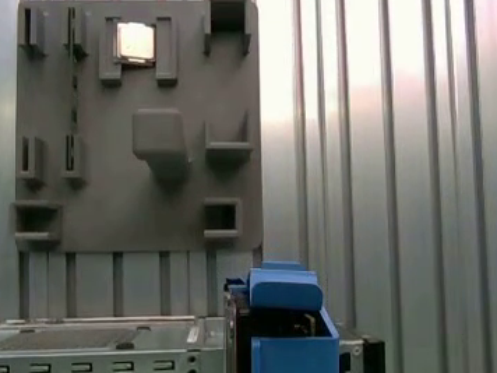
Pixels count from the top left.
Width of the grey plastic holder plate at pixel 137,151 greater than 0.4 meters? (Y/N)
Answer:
N
